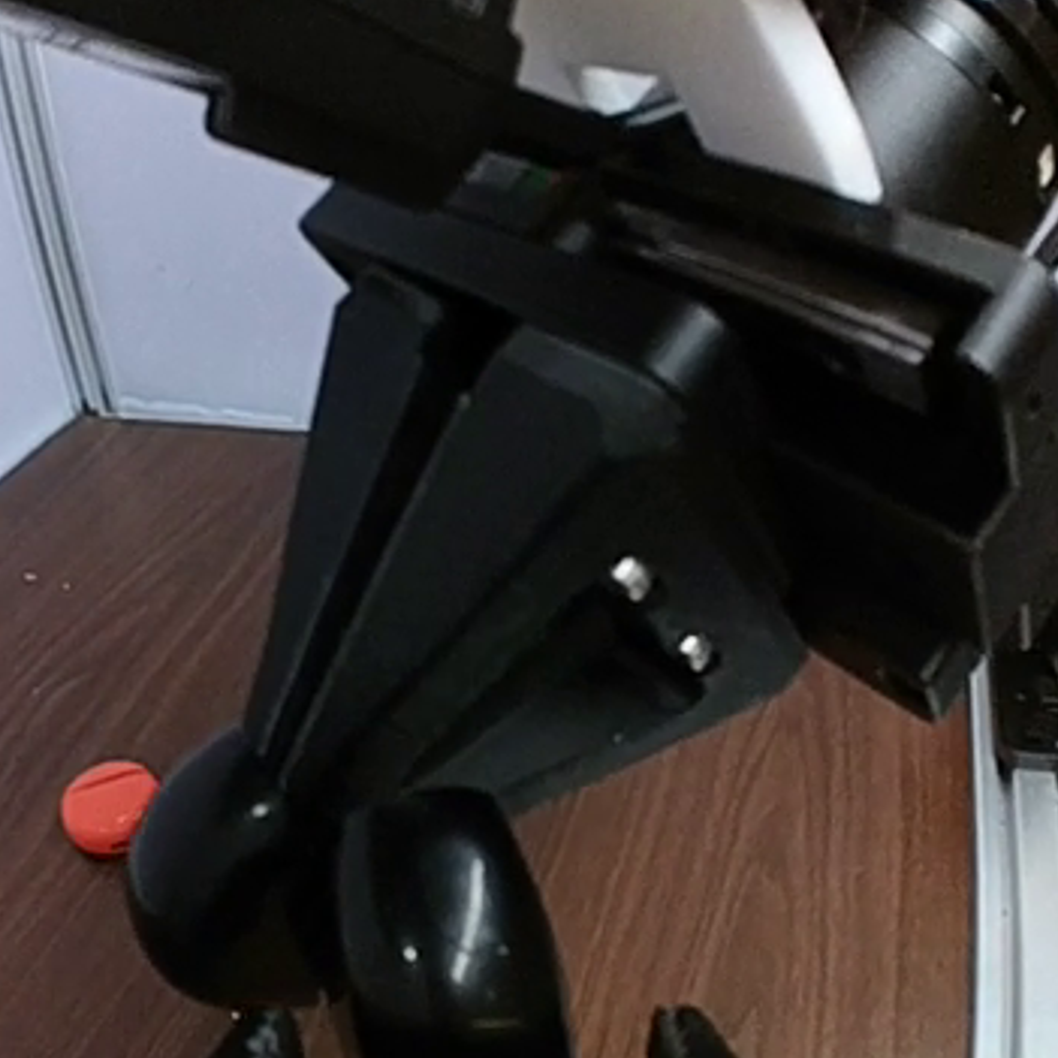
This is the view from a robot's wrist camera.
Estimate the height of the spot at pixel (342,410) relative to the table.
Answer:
Roughly 29.1 centimeters.
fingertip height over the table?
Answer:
Roughly 24.8 centimeters.
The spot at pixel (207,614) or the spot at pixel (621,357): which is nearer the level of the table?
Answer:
The spot at pixel (207,614).
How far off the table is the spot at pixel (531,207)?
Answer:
Roughly 31.2 centimeters.
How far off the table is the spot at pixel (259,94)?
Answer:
Roughly 33.4 centimeters.
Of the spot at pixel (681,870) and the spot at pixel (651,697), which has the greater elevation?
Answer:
The spot at pixel (651,697).
